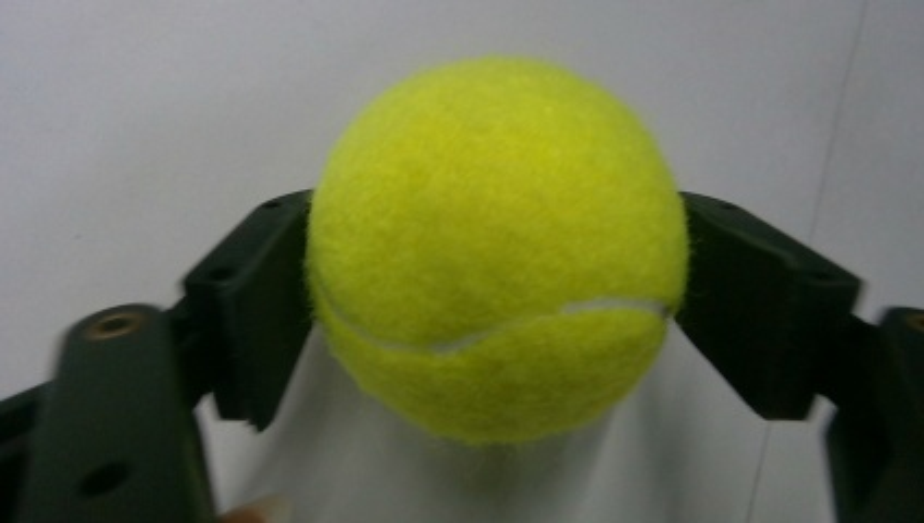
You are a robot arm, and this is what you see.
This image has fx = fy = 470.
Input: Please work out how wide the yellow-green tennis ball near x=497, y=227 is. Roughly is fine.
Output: 5 cm
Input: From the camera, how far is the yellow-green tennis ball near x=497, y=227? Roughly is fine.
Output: 6 cm
